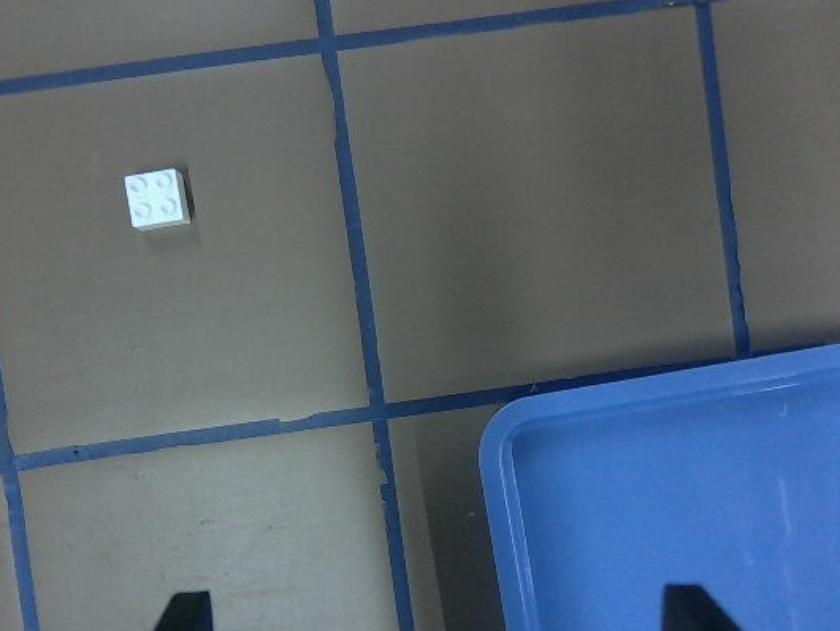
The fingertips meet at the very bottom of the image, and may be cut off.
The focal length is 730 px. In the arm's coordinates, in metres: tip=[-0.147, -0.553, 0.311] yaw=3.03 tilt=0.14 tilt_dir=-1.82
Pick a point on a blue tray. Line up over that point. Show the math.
Blue tray: pixel (725, 479)
Going straight down, the gripper lands at: (389, 443)
Error right in the image ≈ 0.217 m
Error up in the image ≈ -0.027 m
Image right, in the arm's axes = (cos(yaw), sin(yaw)) = (cos(3.03), sin(3.03)) = (-0.994, 0.111)
Image up, in the arm's axes = (-sin(yaw), cos(yaw)) = (-0.111, -0.994)
Move = error right * image right + error up * image up = 0.217 * (-0.994, 0.111) + (-0.027) * (-0.111, -0.994) = (-0.213, 0.051) m
Goal = tip + move = (-0.147, -0.553) + (-0.213, 0.051) = (-0.360, -0.502) m
Distance to move = sqrt((-0.213)^2 + 0.051^2) = 0.219 m
Lined up to begin with (within 0.02 m)? 0.219 >= 0.02, so no
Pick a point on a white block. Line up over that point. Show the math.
White block: pixel (157, 202)
Going straight down, the gripper lands at: (389, 443)
Error right in the image ≈ -0.141 m
Error up in the image ≈ 0.153 m
Image right, in the arm's axes = (cos(yaw), sin(yaw)) = (cos(3.03), sin(3.03)) = (-0.994, 0.111)
Image up, in the arm's axes = (-sin(yaw), cos(yaw)) = (-0.111, -0.994)
Move = error right * image right + error up * image up = -0.141 * (-0.994, 0.111) + 0.153 * (-0.111, -0.994) = (0.123, -0.168) m
Goal = tip + move = (-0.147, -0.553) + (0.123, -0.168) = (-0.024, -0.721) m
Distance to move = sqrt(0.123^2 + (-0.168)^2) = 0.208 m
Lined up to begin with (within 0.02 m)? 0.208 >= 0.02, so no
